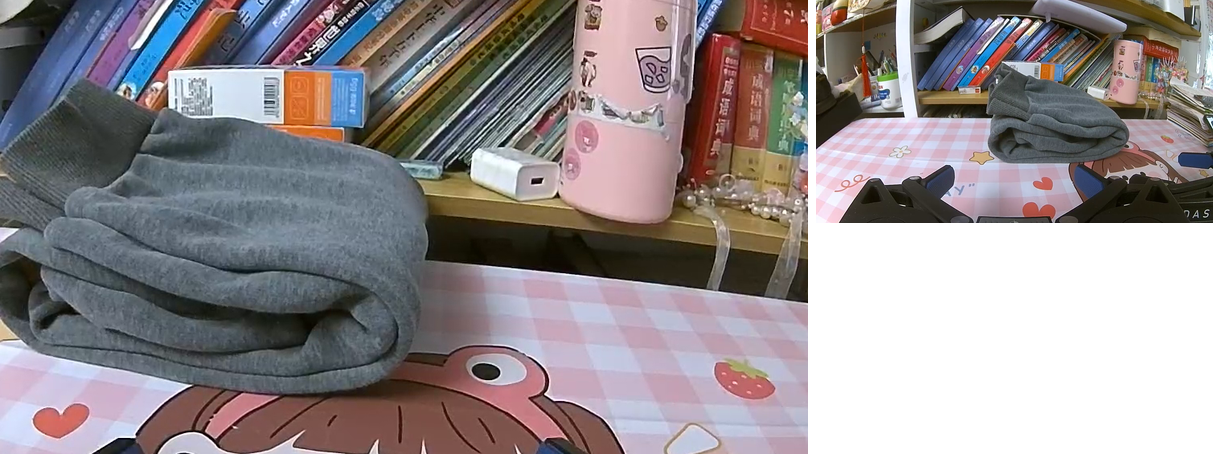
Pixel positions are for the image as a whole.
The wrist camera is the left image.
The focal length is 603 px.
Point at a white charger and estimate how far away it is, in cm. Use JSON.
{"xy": [518, 171], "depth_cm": 38.0}
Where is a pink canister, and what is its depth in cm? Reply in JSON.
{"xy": [632, 95], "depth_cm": 32.7}
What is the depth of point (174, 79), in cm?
40.6
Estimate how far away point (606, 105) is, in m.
0.338
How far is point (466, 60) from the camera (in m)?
0.417
